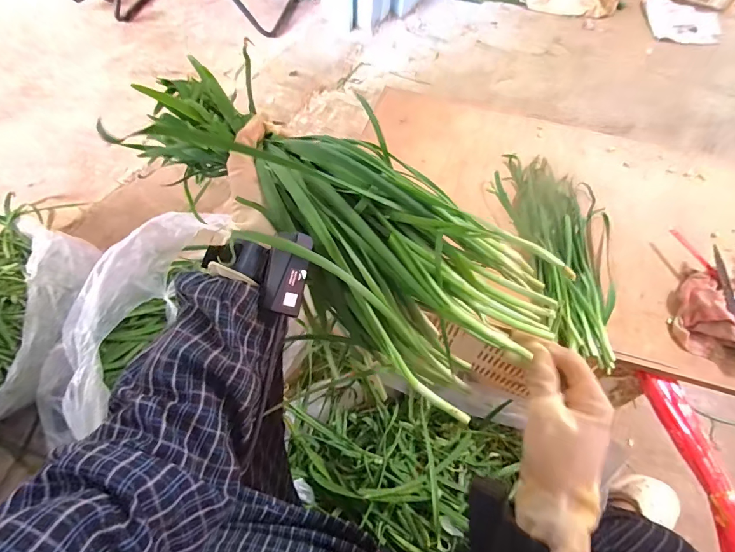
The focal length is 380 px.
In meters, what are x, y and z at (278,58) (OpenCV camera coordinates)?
(-0.374, -0.910, 1.596)

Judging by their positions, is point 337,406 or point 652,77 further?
point 652,77

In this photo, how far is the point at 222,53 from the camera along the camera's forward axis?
164.8 cm

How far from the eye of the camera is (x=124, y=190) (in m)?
1.152

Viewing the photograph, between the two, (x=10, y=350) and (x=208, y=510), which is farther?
(x=10, y=350)

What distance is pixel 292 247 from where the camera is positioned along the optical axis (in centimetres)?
31.5

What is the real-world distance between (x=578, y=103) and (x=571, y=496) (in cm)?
173.0

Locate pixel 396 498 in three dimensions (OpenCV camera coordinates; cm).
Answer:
(4.5, 35.0, 59.8)

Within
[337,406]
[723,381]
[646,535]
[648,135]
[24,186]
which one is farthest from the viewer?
[648,135]

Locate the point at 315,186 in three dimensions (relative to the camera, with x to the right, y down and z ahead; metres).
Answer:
(-0.048, -0.082, 0.348)

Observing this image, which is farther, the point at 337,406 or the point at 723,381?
the point at 337,406

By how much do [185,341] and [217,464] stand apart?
0.095 metres

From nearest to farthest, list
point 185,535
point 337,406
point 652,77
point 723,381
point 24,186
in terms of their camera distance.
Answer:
point 185,535 < point 723,381 < point 337,406 < point 24,186 < point 652,77

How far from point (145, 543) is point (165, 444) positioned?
0.193ft

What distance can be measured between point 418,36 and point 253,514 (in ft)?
6.521

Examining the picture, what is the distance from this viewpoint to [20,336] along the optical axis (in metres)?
0.754

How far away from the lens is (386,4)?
177.8 centimetres

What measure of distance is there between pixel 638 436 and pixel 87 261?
1.382m

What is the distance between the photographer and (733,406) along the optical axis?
914 millimetres

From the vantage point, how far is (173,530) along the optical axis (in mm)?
252

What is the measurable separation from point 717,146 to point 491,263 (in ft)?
5.398

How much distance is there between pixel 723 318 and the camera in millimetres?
563

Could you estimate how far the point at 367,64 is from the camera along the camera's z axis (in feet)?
5.439
